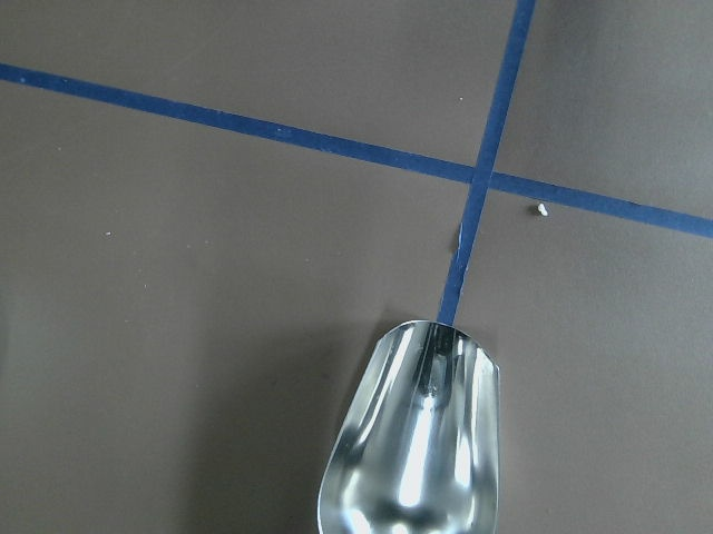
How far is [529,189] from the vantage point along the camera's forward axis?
30.1 cm

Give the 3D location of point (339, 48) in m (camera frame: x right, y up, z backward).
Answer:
(-0.011, 0.128, -0.304)

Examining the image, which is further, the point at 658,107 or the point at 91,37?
the point at 91,37

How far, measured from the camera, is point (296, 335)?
31.9 cm

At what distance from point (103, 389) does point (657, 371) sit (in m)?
0.34

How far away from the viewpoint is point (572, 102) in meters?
0.30

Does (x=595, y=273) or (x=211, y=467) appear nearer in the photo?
(x=595, y=273)

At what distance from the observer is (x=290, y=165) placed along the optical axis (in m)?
0.31

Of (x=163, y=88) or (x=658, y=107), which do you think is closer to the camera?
(x=658, y=107)

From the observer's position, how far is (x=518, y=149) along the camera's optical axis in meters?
0.30

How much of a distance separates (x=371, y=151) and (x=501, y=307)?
0.12 meters

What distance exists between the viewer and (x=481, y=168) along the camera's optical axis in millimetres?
302

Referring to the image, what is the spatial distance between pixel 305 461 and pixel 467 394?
4.36 inches

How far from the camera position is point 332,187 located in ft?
1.02

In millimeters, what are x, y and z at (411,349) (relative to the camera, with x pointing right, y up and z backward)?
(31, -49, -301)

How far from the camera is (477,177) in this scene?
30.3 centimetres

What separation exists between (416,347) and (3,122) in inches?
11.53

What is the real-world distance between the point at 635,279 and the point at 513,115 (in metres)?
0.12

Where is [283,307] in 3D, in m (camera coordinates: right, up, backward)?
(-0.046, -0.026, -0.318)

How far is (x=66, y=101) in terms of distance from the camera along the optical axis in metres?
0.32

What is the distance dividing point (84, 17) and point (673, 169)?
362 mm
